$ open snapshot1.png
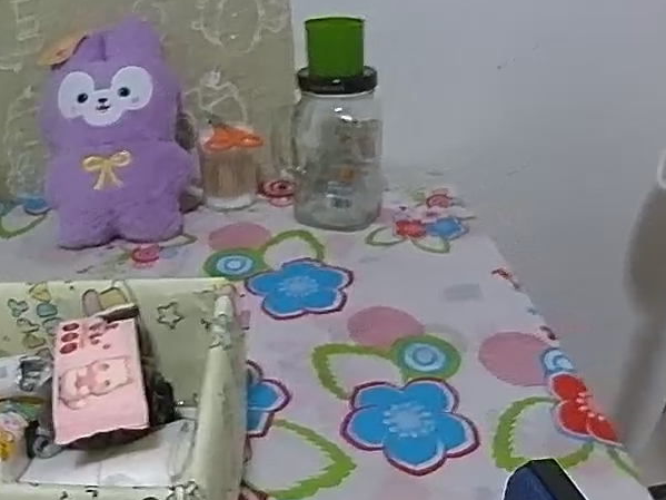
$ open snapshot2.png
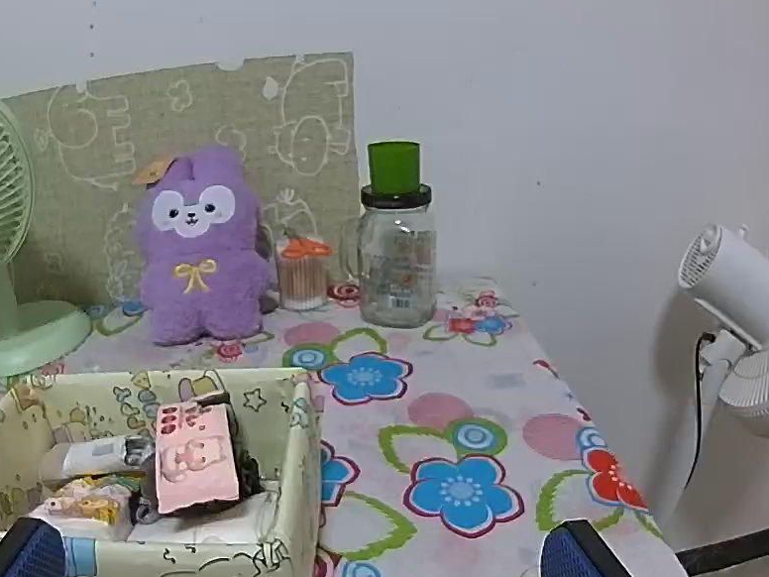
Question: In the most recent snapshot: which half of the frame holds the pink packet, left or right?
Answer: left

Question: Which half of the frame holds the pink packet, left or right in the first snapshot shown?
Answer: left

